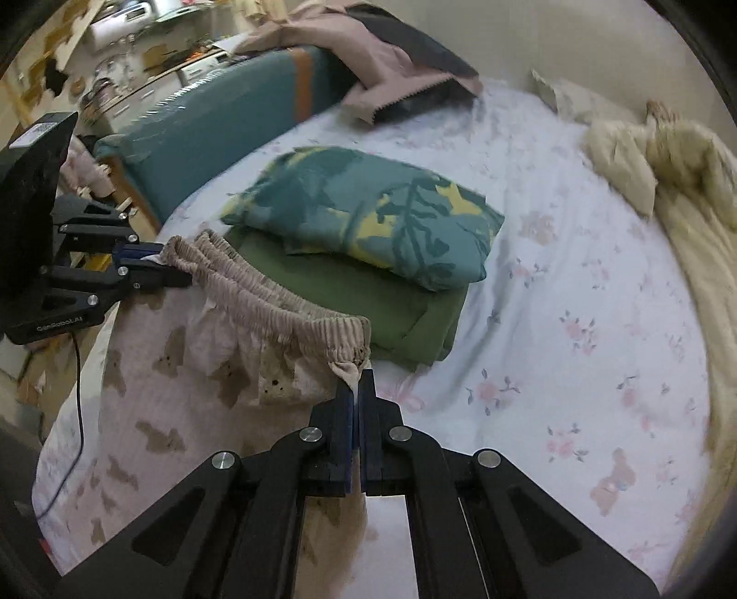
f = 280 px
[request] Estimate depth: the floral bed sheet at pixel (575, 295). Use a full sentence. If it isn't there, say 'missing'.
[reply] The camera sees the floral bed sheet at pixel (575, 295) at a depth of 26.8 cm.
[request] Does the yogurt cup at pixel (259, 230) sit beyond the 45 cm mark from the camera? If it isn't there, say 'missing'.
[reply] missing
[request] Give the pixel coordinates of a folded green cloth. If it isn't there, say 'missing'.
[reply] (391, 303)
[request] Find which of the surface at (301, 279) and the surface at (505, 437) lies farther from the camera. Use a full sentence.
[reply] Comparing how far the surface at (301, 279) and the surface at (505, 437) are from the camera, the farther is the surface at (301, 279).
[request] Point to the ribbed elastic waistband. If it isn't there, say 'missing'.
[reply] (272, 295)
